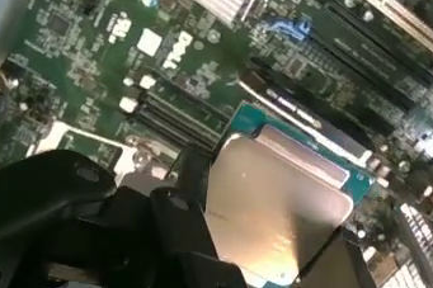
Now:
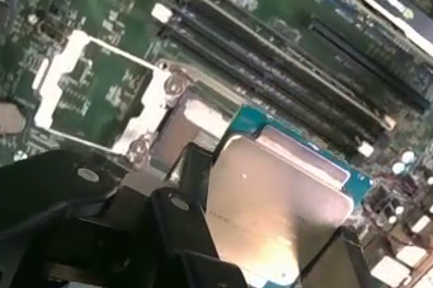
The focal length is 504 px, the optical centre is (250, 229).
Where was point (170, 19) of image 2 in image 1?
[136, 108]
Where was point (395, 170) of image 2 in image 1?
hidden
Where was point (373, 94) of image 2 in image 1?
hidden
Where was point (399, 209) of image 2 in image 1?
hidden
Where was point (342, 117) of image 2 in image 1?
hidden
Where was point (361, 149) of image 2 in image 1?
hidden
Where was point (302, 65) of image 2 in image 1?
hidden
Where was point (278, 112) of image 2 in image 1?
hidden
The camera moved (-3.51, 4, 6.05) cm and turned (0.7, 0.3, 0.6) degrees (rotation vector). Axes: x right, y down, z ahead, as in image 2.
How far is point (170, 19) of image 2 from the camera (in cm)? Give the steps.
In image 1: (136, 108)
Lens distortion: small
Without the rotation = (136, 108) rotated by (-0.7, -0.3, -0.6) degrees = (132, 116)
Shift in y = 116 - 19 = 97 px
Pixels from centre = 116 - 229 = -113 px
Depth = (focal length * move down - pixels from centre * move ahead) / shift = (504 * 4 - (-113) * 6.05) / 97 = (2016 - (-683.65)) / 97 = 2699.65 / 97 = 27.8 cm
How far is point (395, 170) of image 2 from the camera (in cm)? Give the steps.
In image 1: hidden, so can't triangulate
Depth ≈ 32.7 cm
